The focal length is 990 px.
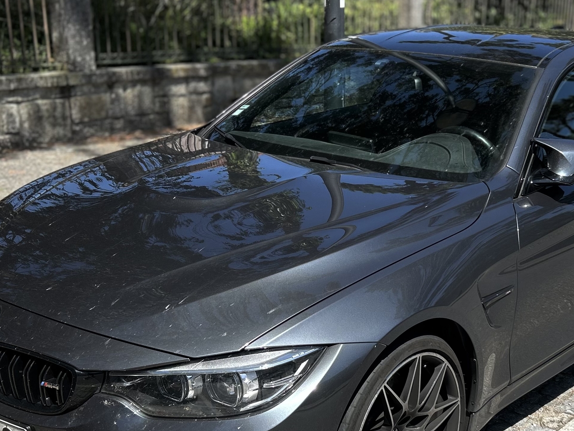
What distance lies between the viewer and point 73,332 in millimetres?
2900

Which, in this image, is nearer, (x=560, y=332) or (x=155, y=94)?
(x=560, y=332)

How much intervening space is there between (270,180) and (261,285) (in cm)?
95

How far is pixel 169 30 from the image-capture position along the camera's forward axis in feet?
36.2

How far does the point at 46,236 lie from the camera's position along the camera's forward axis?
3.48 metres

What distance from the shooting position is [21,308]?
10.0 feet

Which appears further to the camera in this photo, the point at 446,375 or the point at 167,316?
the point at 446,375

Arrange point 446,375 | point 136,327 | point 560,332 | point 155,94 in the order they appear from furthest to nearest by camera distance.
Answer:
point 155,94 → point 560,332 → point 446,375 → point 136,327

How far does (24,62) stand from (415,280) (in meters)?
7.36

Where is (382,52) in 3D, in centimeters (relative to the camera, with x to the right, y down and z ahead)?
(45, -75, 460)

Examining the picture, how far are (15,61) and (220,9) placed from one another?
9.19ft

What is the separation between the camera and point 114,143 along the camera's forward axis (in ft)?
32.8

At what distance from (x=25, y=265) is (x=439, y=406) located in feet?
4.81

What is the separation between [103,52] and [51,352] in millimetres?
7790

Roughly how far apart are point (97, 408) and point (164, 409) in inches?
7.7

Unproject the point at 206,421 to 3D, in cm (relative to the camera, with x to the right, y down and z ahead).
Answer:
(-22, 58, 276)

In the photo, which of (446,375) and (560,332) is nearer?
(446,375)

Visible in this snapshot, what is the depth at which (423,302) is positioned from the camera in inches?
124

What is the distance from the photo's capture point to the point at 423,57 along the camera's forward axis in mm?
4458

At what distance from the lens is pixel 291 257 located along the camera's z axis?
3099 millimetres

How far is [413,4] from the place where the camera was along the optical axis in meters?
14.2

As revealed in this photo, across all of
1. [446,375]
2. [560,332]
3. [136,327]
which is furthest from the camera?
[560,332]

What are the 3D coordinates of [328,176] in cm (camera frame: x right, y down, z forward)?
(16, -15, 385)
